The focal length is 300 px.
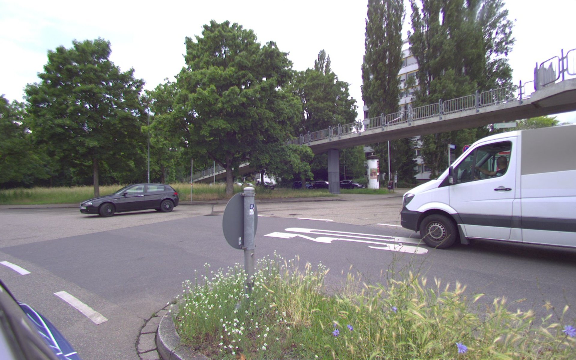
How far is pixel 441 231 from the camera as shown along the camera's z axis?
616cm

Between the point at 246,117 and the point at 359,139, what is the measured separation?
11.3 meters

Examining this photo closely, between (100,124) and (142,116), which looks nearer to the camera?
(100,124)

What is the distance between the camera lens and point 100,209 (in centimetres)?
1316

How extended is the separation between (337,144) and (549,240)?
78.6 ft

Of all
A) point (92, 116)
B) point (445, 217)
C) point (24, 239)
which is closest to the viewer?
point (445, 217)

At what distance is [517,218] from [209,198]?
21.7m

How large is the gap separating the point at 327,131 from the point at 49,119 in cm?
2545

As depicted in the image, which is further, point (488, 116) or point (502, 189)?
point (488, 116)

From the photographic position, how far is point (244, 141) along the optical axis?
99.6 feet

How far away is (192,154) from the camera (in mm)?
25645

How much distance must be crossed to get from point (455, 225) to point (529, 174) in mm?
1498

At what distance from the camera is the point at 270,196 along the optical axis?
25.2 metres

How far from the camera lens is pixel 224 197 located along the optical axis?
24356mm

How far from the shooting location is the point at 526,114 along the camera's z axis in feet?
58.5

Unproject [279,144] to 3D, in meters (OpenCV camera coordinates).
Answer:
(-0.35, -2.78, 24.93)

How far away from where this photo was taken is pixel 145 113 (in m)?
21.0

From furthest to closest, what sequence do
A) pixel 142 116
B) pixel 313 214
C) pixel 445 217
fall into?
pixel 142 116 → pixel 313 214 → pixel 445 217

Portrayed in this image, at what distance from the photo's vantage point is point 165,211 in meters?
14.5

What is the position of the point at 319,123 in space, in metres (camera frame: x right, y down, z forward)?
(4.86, -7.31, 40.84)

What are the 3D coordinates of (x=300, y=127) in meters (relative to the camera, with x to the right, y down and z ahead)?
(2.02, -6.07, 36.52)

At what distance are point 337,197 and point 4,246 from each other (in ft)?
72.1
